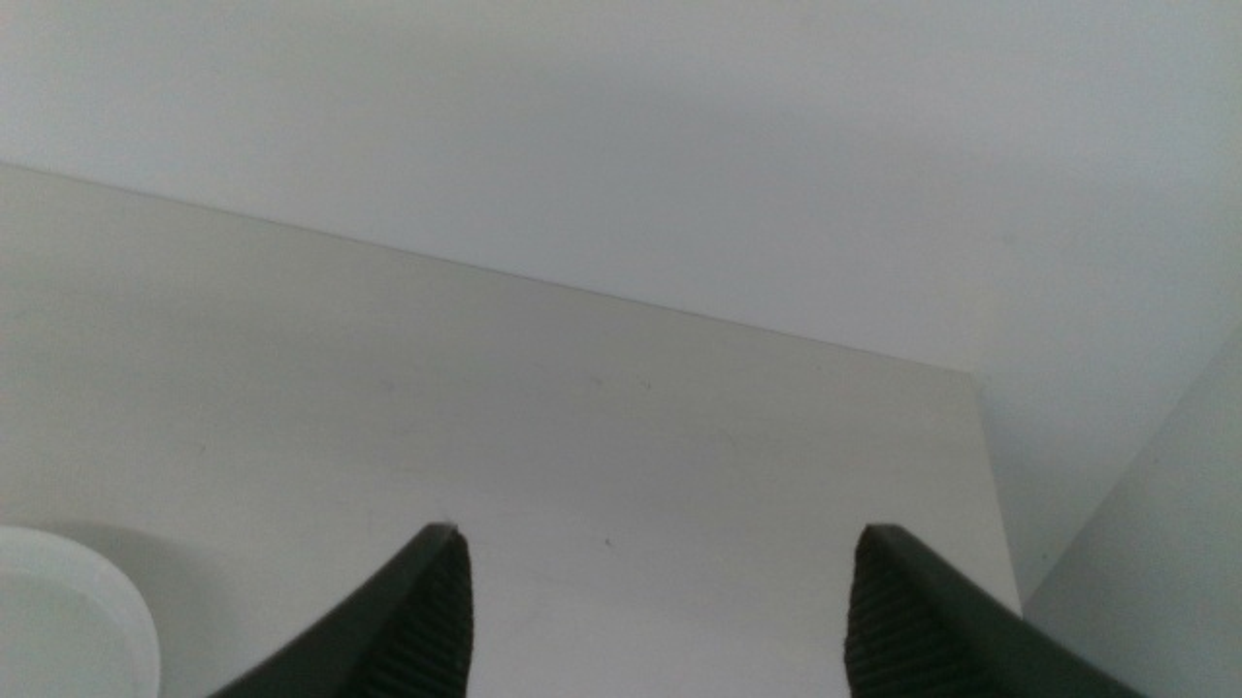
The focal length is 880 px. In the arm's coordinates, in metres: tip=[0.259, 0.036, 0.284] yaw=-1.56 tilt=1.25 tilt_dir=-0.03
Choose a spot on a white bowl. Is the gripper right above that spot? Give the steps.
White bowl: at (80, 642)
Where the gripper would land: below the image
Error right in the image ≈ -0.214 m
Error up in the image ≈ 0.149 m
Image right, in the arm's axes = (cos(yaw), sin(yaw)) = (cos(-1.56), sin(-1.56)) = (0.011, -1.000)
Image up, in the arm's axes = (-sin(yaw), cos(yaw)) = (1.000, 0.011)
Move = error right × image right + error up × image up = -0.214 × (0.011, -1.000) + 0.149 × (1.000, 0.011) = (0.147, 0.216) m
Goal = tip + move = (0.259, 0.036) + (0.147, 0.216) = (0.406, 0.252) m
Length of the move = √(0.147² + 0.216²) = 0.261 m
Lined up (within 0.02 m)? 0.261 ≥ 0.02, so no
